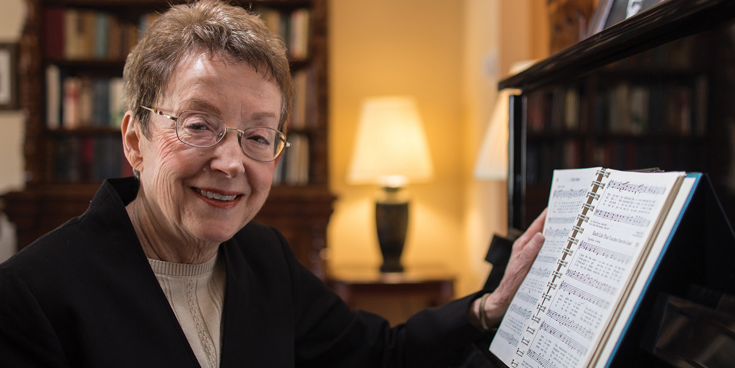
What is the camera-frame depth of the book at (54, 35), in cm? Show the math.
Edges: (54, 7), (53, 57)
Real size across the line of sight: about 28.9 cm
Size in pixels = sqrt((54 - 53)^2 + (57 - 7)^2) = 50 px
Focal length: about 470 px
Distance = focal length * real size / size in pixels = 470 * 28.9 / 50 = 271.7 cm
